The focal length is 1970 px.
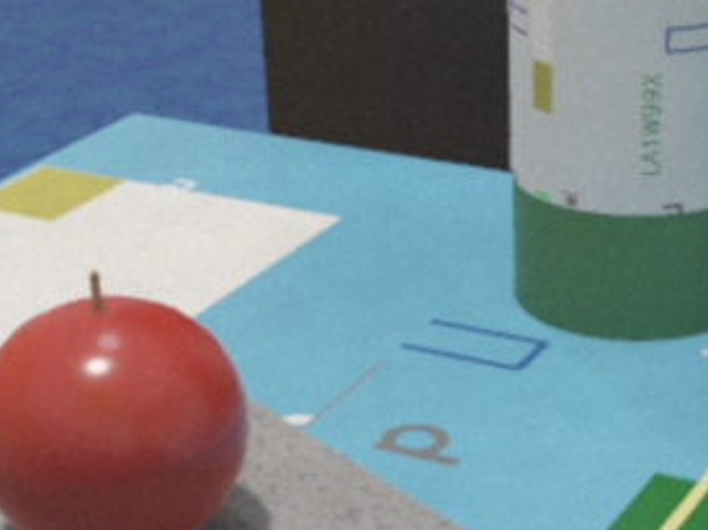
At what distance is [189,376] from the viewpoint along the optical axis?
17.86 inches

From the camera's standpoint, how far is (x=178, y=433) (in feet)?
1.47

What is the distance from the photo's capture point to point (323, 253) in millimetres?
648

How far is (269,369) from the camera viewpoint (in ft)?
1.87

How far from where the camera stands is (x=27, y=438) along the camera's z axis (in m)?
0.45
